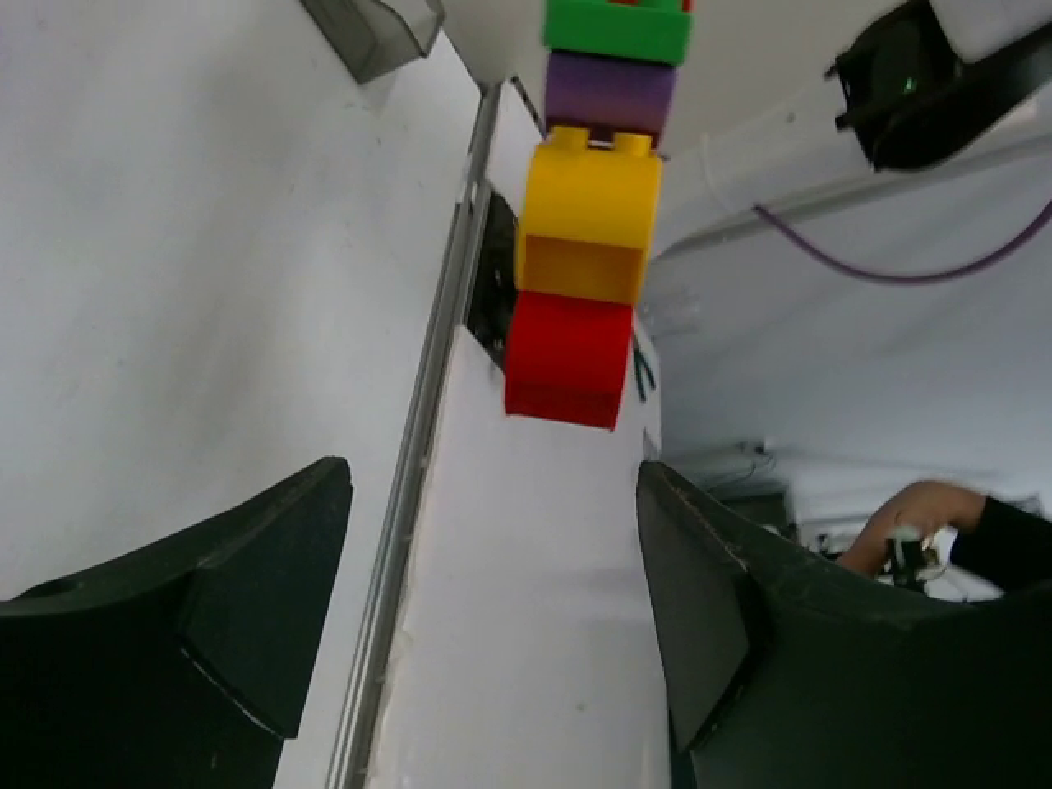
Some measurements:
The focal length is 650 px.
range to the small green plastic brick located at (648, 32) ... 13.6 centimeters
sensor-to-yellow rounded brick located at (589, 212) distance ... 15.4 centimeters
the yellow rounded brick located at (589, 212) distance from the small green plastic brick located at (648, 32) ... 3.9 centimeters
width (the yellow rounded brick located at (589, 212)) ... 3.1 centimeters
